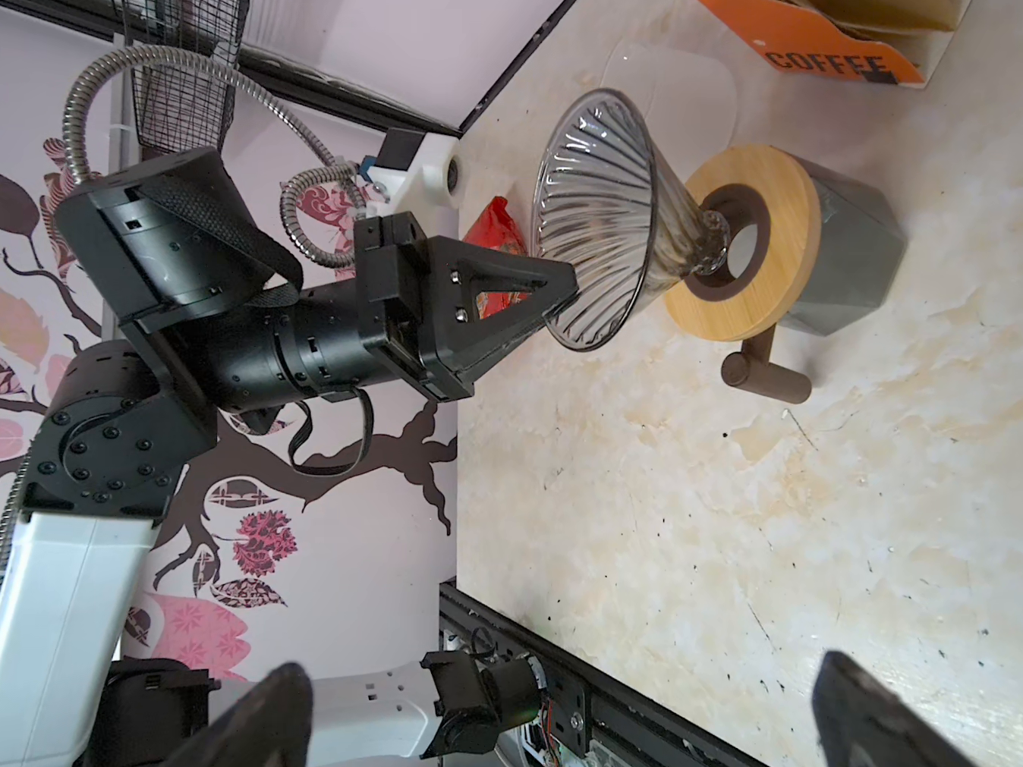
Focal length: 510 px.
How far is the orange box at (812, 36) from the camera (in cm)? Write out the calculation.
True span ≈ 14.1 cm
Endpoints: (703, 4), (932, 71)
Span in pixels = √((932 - 703)² + (71 - 4)²) = 239 px
Distance from the camera = focal length · true span / span in pixels = 510 · 14.1 / 239 = 30.1 cm
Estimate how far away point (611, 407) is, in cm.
52.1
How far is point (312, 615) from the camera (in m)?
0.761
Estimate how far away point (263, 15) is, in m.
0.691
